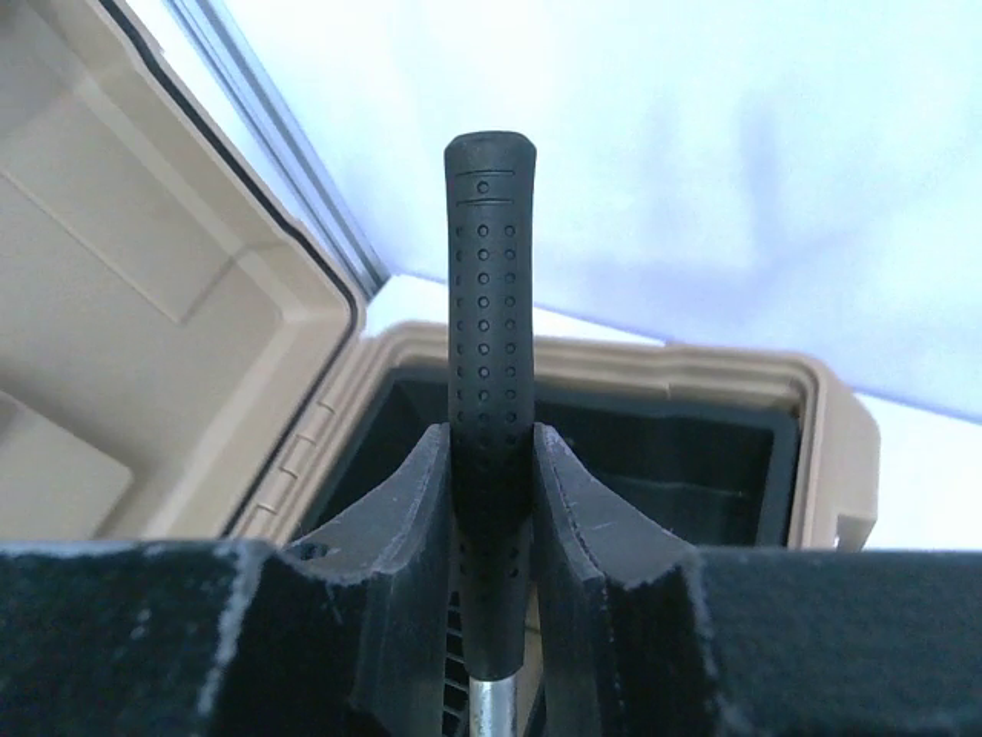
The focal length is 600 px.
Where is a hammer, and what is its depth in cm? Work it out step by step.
Pixel: (491, 307)
Opposite edges: (489, 132), (489, 680)
Size in the image = 680 - 132 = 548 px
Actual size ≈ 12.7 cm
Depth = focal length * actual size / size in the image = 600 * 12.7 / 548 = 13.9 cm
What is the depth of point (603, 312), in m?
0.503
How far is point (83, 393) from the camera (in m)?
0.246
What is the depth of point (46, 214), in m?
0.232
